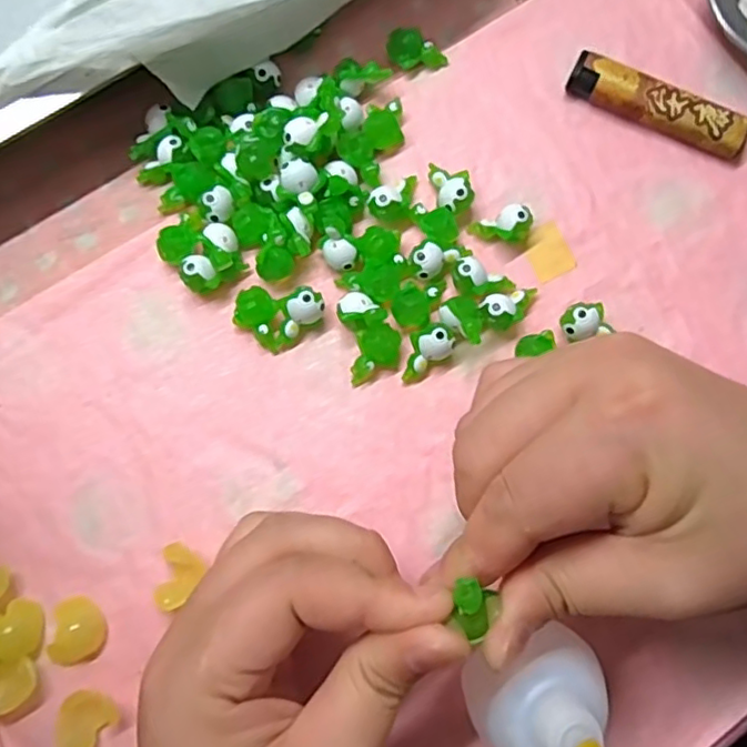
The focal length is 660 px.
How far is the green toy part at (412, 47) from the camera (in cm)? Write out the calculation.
Endpoints: (387, 57), (446, 57)
True size ≈ 2.6 cm
Apparent size = 446 − 387 = 59 px
Depth = focal length × true size ÷ apparent size = 660 × 2.6 ÷ 59 = 29.1 cm
